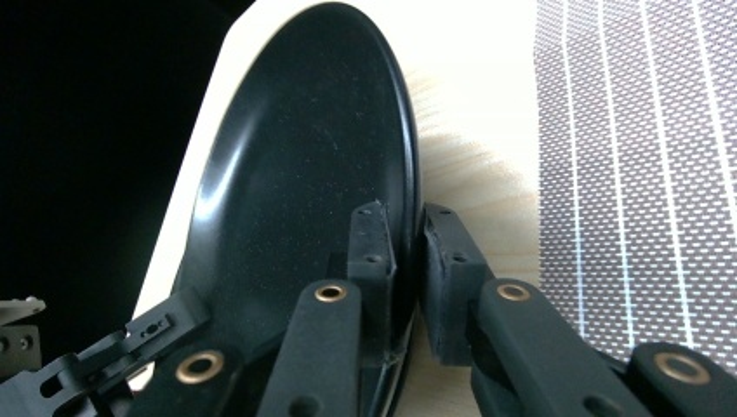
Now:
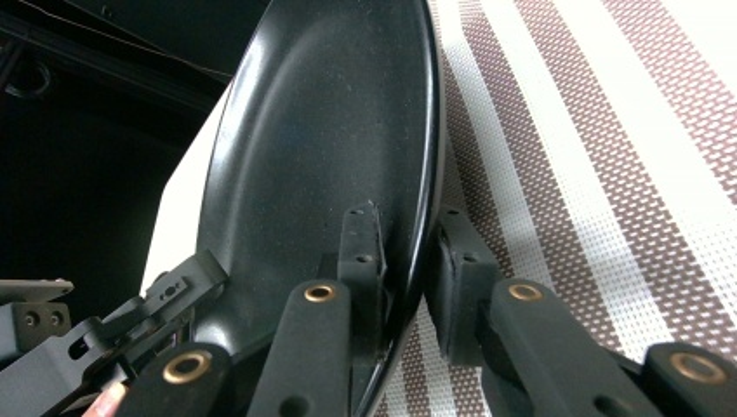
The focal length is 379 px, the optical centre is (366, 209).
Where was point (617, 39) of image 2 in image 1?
out of view
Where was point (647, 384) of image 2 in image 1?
on the gripper
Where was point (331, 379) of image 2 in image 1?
on the gripper
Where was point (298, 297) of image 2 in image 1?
on the gripper
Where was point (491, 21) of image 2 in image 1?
out of view
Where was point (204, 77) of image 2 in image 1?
out of view
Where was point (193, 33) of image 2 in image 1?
out of view
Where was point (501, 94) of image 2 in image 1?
out of view
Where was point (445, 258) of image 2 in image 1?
on the gripper
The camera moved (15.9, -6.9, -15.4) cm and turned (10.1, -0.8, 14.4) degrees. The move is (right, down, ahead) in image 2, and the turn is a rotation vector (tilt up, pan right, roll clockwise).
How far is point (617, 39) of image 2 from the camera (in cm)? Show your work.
Same point in image 1: out of view, so can't triangulate
Depth by eye ≈ 12.0 cm
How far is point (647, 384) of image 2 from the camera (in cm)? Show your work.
Same point in image 1: it moves with the camera, so can't triangulate
Depth by eye ≈ 5.5 cm
